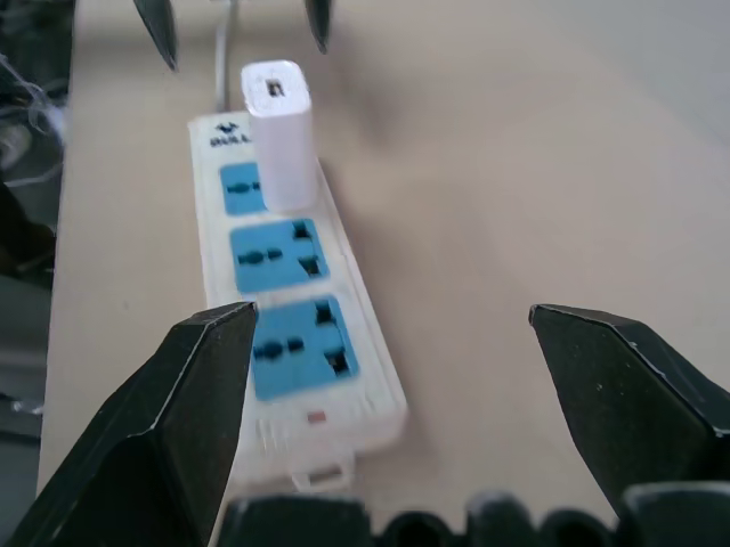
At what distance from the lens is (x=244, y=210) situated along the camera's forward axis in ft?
0.639

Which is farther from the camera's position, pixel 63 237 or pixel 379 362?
pixel 63 237

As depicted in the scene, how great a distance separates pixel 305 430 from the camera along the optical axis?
0.471ft

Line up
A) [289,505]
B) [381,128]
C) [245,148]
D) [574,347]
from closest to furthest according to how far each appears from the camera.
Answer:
1. [289,505]
2. [574,347]
3. [245,148]
4. [381,128]

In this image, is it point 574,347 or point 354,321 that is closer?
point 574,347

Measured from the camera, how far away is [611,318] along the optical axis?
0.080 m

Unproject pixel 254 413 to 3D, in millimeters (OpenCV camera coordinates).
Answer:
(-33, 45, 144)

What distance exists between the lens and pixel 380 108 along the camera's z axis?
0.295m

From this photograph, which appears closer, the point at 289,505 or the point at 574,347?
the point at 289,505

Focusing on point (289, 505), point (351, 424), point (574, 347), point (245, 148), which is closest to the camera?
point (289, 505)

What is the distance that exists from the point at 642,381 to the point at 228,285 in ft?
0.461

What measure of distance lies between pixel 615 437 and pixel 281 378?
0.339 feet

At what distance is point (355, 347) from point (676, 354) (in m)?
0.104

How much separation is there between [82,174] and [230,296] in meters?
0.161

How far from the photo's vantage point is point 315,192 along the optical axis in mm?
198

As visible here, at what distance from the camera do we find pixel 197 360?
0.069 m

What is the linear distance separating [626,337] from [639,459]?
0.73 inches

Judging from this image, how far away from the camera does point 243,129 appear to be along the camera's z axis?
0.743 feet

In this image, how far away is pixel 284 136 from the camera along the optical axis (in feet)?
0.560

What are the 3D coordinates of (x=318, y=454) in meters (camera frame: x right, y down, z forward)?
(-0.014, 0.061, 0.152)

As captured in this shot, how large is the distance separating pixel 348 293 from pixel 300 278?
0.020 m

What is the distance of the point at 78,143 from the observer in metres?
0.278

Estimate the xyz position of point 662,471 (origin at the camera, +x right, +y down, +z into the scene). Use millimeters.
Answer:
(44, 29, 64)
